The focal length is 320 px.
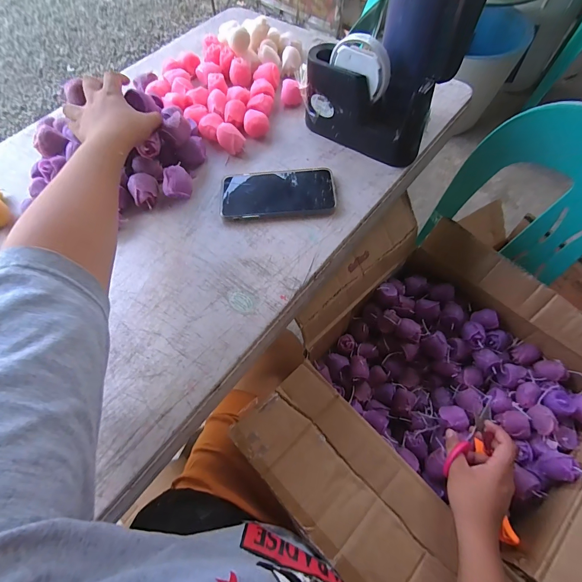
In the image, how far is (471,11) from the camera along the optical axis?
334mm

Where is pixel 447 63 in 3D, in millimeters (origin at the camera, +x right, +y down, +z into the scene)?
(181, -264, 373)

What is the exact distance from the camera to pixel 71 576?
5.88 inches

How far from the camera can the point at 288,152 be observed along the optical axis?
0.497 metres

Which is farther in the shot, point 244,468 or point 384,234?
point 384,234

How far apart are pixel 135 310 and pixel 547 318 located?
61.3cm

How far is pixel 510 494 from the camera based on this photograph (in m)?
0.386

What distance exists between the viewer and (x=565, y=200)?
52.2cm

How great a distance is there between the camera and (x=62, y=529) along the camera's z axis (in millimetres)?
151

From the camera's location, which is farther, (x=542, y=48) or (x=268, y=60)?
(x=542, y=48)

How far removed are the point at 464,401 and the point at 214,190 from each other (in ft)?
1.705

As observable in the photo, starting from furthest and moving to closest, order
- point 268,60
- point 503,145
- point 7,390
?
point 268,60 > point 503,145 > point 7,390

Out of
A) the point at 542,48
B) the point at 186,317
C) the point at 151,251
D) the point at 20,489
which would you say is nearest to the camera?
the point at 20,489

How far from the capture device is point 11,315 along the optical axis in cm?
20.0

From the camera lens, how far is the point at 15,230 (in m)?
0.254

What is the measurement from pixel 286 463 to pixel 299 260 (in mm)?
270

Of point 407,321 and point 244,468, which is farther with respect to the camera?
point 407,321

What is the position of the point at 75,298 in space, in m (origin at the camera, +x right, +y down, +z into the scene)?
(-0.160, 0.006, 0.239)

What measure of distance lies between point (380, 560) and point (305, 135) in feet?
1.935

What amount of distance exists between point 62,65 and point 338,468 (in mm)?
2511

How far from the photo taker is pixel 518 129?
0.496 meters

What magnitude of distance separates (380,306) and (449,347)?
5.36 inches

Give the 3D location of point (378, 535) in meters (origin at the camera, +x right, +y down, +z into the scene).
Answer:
(0.109, 0.303, 0.400)
